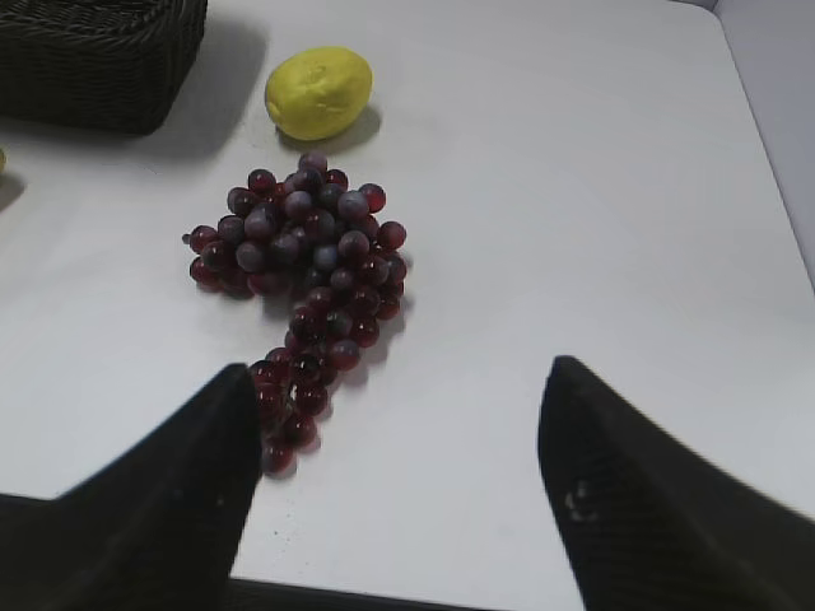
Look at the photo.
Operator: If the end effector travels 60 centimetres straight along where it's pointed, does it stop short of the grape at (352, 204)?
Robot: no
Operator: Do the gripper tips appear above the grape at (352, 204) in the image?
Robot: no
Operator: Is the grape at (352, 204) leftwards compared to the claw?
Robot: yes
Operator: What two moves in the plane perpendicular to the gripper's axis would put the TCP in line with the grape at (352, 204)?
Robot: left: 2.6 centimetres / down: 3.5 centimetres
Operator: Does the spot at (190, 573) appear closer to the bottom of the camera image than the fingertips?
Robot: yes
